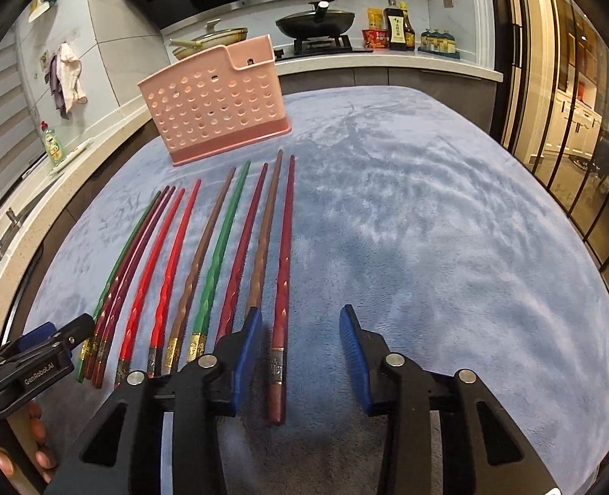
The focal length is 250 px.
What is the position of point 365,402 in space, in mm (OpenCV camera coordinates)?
(19, 48, 65)

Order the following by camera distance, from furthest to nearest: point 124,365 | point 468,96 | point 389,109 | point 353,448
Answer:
point 468,96 > point 389,109 > point 124,365 > point 353,448

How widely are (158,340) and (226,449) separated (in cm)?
8.0

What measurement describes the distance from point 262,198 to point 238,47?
0.239 metres

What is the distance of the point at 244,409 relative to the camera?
0.333ft

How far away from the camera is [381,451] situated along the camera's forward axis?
0.254 feet

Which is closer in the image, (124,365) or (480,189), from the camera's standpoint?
(124,365)

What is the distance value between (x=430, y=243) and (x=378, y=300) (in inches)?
2.20

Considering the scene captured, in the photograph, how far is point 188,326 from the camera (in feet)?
0.454

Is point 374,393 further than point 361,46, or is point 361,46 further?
point 361,46

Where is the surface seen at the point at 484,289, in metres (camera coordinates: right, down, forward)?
(0.107, 0.024, 0.118)

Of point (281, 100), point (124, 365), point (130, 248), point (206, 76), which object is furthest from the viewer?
point (281, 100)

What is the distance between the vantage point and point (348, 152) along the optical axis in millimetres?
240

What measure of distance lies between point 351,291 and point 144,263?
177mm

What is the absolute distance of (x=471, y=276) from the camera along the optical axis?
12.5 centimetres

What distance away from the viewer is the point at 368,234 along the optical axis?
0.162 m

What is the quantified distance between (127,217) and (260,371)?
0.856ft

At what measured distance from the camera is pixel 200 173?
276 mm

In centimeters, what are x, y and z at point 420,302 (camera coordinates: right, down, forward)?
(6.3, 3.0, 12.3)

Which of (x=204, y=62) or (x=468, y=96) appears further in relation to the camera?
(x=468, y=96)

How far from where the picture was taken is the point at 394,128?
0.885ft

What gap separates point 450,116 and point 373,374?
392 mm

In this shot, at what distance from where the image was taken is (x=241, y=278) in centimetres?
15.8
